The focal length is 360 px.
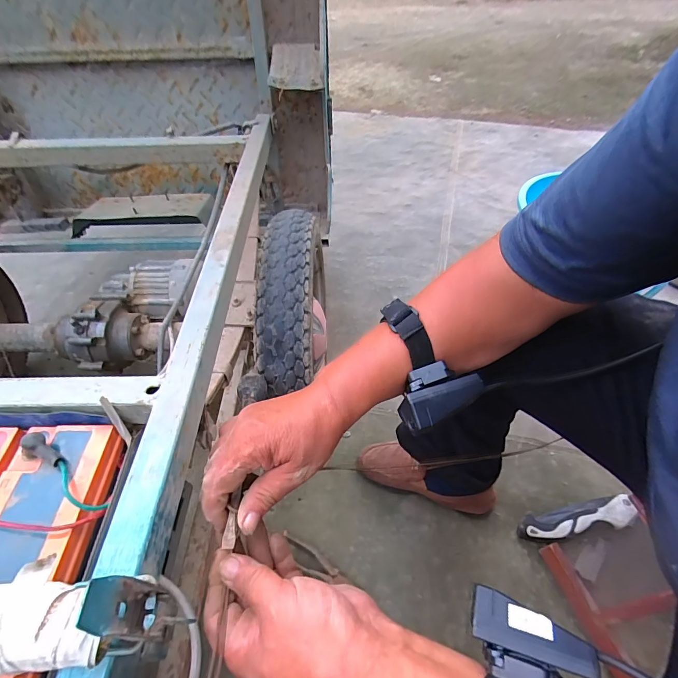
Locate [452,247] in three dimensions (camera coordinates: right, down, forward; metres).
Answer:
(0.376, -0.303, 1.204)

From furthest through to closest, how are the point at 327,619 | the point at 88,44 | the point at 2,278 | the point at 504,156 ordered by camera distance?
the point at 504,156
the point at 2,278
the point at 88,44
the point at 327,619

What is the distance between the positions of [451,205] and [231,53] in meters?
0.912

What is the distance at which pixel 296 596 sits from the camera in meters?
0.241

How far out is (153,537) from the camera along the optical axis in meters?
0.254

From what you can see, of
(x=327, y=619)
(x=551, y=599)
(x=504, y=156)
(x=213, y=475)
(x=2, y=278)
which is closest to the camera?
(x=327, y=619)

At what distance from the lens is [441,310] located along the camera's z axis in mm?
308

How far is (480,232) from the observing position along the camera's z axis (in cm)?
124.3

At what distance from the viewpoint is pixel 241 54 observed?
2.283ft

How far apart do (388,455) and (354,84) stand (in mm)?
2369

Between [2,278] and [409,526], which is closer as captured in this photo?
[409,526]

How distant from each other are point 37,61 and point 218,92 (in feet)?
1.119

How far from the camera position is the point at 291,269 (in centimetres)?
48.3

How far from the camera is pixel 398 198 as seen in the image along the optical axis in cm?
143.0

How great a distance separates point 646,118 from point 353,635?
1.136ft

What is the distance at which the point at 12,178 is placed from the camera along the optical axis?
2.595 ft

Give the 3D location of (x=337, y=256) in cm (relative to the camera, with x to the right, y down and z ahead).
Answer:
(-0.4, -26.8, 118.6)

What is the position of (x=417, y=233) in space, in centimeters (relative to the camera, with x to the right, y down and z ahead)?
(27.4, -36.8, 126.6)

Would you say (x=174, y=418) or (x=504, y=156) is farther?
(x=504, y=156)

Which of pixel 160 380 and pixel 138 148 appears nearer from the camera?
pixel 160 380

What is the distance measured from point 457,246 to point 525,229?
980 mm

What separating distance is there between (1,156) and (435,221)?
45.27 inches

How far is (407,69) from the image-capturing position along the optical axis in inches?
92.39
